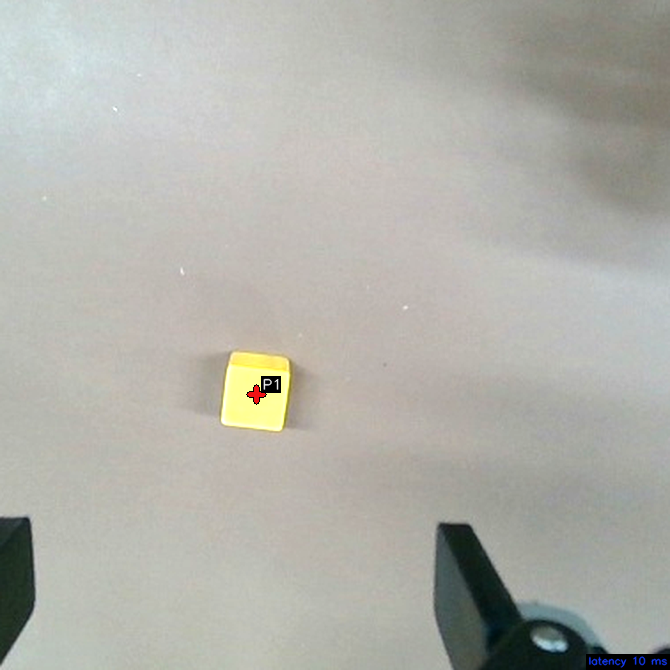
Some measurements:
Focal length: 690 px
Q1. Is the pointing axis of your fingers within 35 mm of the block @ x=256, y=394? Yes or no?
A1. No.

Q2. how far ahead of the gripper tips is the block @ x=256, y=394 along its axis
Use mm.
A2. 375 mm.

